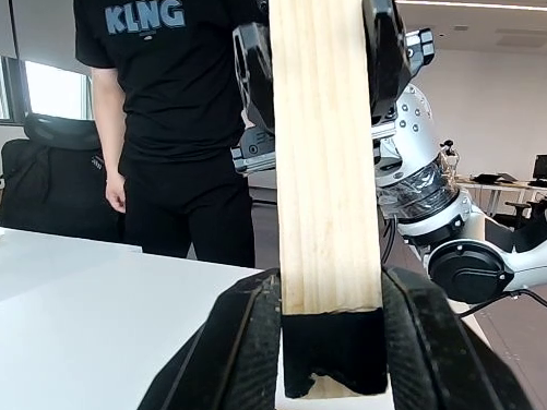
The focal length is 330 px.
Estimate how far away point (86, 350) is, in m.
0.433
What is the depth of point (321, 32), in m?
0.106
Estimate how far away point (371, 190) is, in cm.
9.9
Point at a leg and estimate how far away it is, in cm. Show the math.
Position in the image: (155, 229)
Endpoints: (125, 219), (187, 221)
Apparent size = sqrt((187 - 125)^2 + (221 - 219)^2) = 62 px
Physical size: about 17.4 cm
Distance = focal length * physical size / apparent size = 330 * 17.4 / 62 = 92.6 cm
